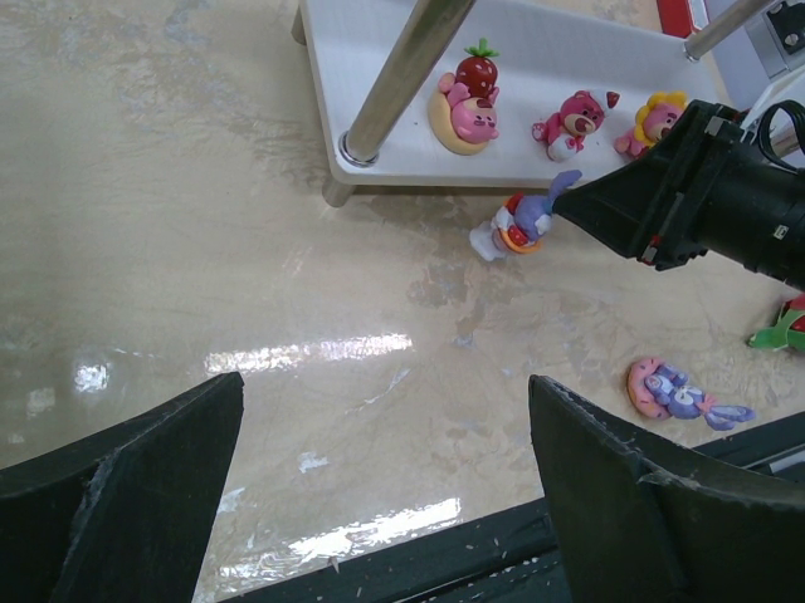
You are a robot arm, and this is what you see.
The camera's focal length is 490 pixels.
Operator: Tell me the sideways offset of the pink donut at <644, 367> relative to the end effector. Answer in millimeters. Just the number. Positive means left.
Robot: -238
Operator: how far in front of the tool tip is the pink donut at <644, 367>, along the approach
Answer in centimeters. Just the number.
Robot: 19.0
